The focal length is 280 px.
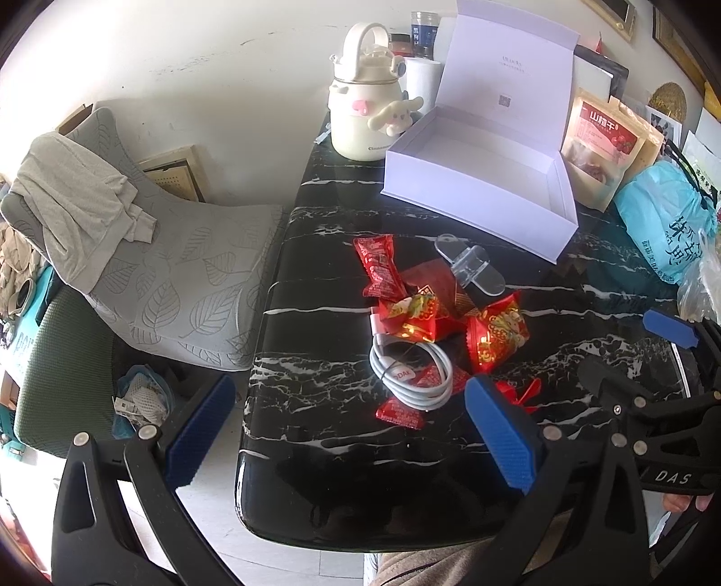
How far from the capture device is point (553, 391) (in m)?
0.17

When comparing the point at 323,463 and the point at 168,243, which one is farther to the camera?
the point at 168,243

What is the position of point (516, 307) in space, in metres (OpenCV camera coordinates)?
(0.120, 0.013, 0.177)

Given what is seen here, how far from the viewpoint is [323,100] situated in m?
0.55

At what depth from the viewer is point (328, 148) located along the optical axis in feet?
1.22

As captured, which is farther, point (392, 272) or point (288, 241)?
point (288, 241)

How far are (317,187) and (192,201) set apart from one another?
673 mm

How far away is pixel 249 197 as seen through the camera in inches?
31.10

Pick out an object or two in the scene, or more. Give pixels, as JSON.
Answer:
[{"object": "clear plastic clip", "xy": [471, 266]}, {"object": "coiled white cable", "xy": [412, 372]}]

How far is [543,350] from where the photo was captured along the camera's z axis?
7.50 inches

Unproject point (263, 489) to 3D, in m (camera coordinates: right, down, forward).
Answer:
(-0.059, 0.134, 0.143)

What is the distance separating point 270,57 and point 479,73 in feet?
1.50

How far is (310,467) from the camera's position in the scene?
15.4 cm

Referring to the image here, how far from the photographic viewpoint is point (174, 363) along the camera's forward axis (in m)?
0.84

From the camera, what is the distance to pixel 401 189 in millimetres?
287

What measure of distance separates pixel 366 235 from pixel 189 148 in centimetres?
70.5

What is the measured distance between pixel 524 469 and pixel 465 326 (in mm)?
129

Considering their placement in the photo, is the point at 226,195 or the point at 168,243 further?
the point at 226,195
